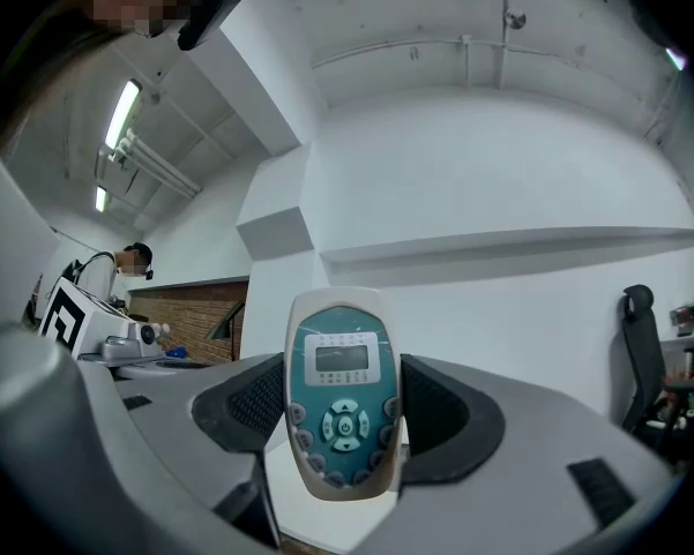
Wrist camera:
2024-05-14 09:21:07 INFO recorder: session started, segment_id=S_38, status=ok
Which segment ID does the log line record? S_38
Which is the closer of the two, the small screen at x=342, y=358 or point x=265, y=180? small screen at x=342, y=358
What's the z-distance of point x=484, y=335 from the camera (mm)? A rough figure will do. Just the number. 614
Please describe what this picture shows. A gripper holds a white and teal handheld controller in a white-walled room, with a person at the left and a black office chair at the right.
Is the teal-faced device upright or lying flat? It is upright.
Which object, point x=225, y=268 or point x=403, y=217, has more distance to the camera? point x=225, y=268
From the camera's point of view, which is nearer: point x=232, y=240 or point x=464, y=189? point x=464, y=189
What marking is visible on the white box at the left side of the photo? It bears a bold black-and-white square marker pattern.
